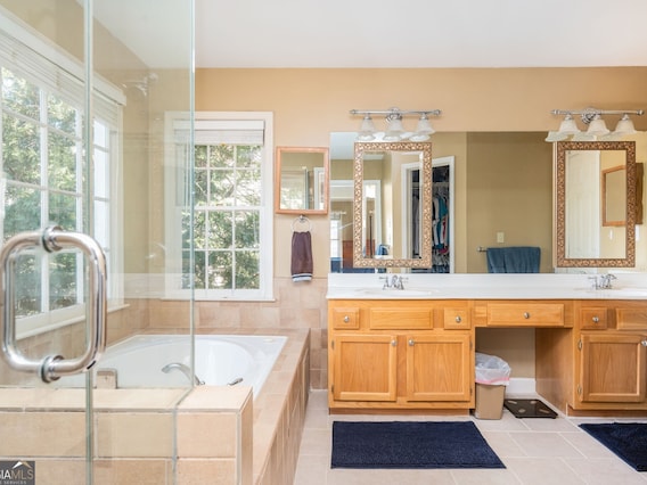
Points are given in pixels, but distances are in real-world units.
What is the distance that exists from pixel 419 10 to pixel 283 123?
1268 mm

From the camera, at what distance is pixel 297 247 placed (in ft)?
9.99

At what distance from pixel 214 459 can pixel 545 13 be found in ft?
9.50

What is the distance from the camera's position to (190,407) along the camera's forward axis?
0.95 metres

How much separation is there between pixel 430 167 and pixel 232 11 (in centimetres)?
176

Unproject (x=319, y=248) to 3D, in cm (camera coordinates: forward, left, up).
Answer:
(314, 3, -5)

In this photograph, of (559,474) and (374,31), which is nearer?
(559,474)

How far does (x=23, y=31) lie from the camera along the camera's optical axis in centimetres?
99

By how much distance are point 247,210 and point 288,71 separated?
3.78ft

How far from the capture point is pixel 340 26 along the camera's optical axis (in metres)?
2.55

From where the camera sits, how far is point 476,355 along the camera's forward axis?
291cm

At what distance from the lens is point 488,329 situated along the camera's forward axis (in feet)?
10.2

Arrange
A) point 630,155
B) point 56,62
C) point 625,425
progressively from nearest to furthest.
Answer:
1. point 56,62
2. point 625,425
3. point 630,155

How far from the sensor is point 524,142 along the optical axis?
3077 millimetres

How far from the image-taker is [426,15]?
2.41m

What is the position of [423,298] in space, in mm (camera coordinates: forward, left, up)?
(2623, -667, -377)

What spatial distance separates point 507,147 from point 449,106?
0.56 meters

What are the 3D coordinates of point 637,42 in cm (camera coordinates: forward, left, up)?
(272, -219, 139)

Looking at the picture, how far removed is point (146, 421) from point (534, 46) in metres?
3.22

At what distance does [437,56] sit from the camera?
2.93 m

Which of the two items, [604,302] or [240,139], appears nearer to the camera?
[604,302]

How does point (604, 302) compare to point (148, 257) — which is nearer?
point (148, 257)

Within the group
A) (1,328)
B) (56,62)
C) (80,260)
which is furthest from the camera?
(56,62)
